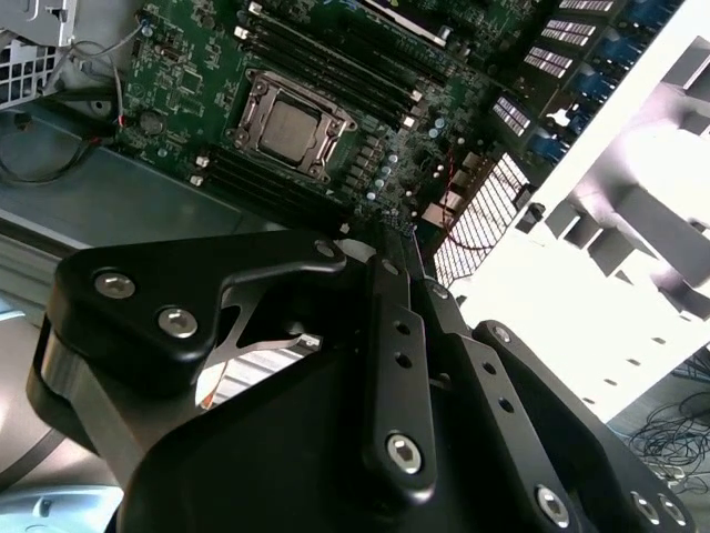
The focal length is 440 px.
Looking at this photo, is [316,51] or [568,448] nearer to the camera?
[568,448]

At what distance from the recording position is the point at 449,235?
1.266 feet

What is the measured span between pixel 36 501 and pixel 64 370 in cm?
37.3

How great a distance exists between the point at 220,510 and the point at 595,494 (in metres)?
0.07

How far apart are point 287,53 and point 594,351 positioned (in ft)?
1.57

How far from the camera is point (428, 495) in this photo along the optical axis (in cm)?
6.1

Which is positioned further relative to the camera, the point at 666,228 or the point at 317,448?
the point at 666,228

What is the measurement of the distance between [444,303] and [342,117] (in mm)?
295

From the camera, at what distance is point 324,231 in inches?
17.20

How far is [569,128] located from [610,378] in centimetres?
42.1

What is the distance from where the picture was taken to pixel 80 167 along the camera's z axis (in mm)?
357

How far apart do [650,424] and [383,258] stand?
2.20 metres

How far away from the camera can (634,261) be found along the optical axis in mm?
413

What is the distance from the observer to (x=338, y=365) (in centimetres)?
8.5

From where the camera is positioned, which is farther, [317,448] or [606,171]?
[606,171]

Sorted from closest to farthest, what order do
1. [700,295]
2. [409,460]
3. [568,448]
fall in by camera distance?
[409,460], [568,448], [700,295]

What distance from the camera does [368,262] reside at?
0.12 metres

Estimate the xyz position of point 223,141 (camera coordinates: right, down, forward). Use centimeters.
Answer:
(-11.9, -11.1, 39.8)

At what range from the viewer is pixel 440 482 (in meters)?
0.07

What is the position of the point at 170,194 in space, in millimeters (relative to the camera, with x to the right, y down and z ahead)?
(-166, -63, 396)

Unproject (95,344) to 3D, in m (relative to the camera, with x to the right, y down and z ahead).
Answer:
(-0.041, 0.013, 0.069)

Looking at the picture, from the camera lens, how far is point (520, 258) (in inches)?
18.32

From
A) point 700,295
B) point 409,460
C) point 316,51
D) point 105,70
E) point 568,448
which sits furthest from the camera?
point 700,295
